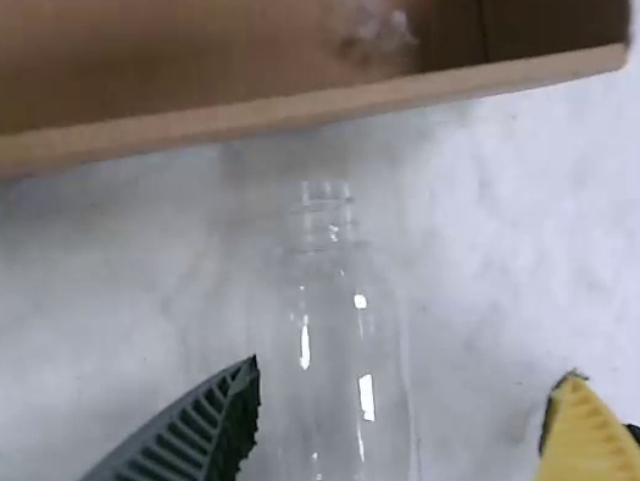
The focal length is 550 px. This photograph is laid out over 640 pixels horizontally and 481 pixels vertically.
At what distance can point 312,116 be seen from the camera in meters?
0.117

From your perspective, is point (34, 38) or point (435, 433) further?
point (435, 433)

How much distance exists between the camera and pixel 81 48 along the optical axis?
5.75 inches

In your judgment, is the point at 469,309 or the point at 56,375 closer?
the point at 56,375

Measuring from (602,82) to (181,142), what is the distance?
0.160 meters

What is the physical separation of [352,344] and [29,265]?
10.0 centimetres

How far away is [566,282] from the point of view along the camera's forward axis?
204 millimetres

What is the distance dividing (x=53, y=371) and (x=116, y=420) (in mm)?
23

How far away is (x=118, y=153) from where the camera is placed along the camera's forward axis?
110mm

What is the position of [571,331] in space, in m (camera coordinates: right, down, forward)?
(0.092, 0.034, 0.207)

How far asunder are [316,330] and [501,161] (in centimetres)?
8.5

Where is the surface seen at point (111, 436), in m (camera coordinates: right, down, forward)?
(-0.062, 0.058, 0.160)

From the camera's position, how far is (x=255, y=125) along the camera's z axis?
112mm

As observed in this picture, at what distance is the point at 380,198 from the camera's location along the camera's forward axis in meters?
0.179

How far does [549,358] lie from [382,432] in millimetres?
69

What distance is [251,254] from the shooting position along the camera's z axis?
16.7cm

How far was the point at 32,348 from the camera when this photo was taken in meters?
0.151

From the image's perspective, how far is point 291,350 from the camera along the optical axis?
174 mm

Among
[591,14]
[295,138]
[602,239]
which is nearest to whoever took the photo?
[591,14]

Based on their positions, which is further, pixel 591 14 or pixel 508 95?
pixel 508 95

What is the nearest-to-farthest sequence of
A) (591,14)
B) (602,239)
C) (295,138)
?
1. (591,14)
2. (295,138)
3. (602,239)

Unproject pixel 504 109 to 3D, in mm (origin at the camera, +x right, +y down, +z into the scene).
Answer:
(62, -44, 190)

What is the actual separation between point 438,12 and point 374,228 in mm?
70
